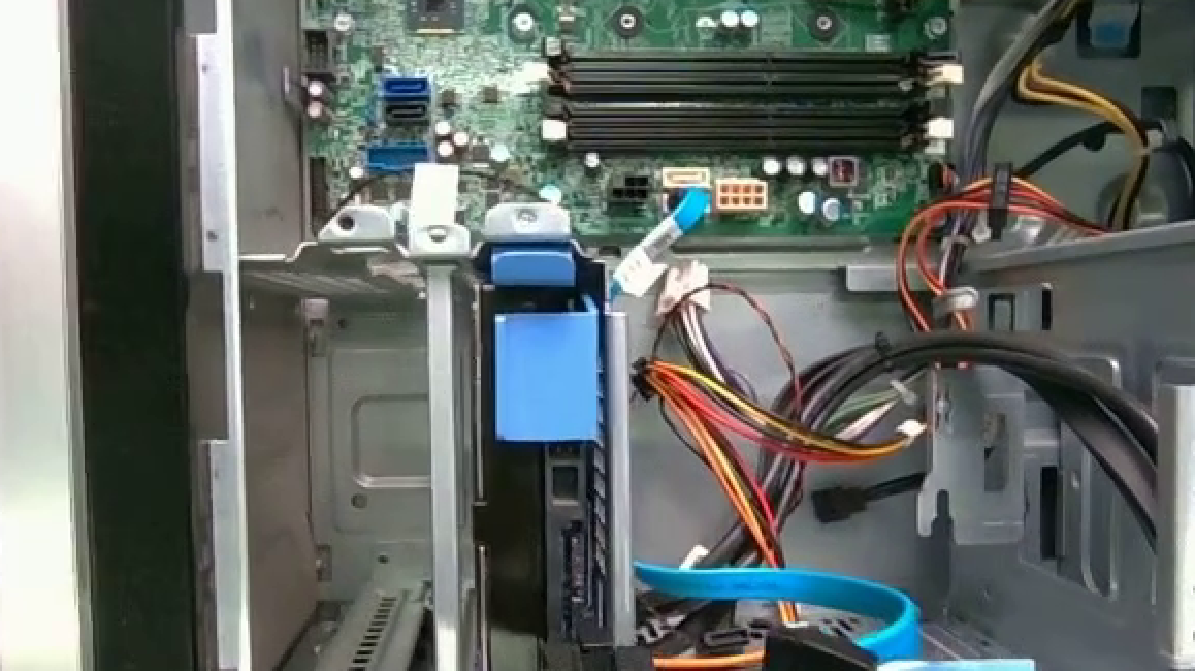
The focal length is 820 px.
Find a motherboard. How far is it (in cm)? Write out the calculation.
Position in the image: (599, 36)
Opposite edges: (304, 52), (942, 52)
Span in the image = 942 − 304 = 638 px
Physical span ≈ 23.5 cm
Distance = focal length × physical span ÷ span in the image = 820 × 23.5 ÷ 638 = 30.2 cm
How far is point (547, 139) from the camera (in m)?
0.288
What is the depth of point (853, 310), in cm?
32.5
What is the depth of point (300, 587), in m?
0.284
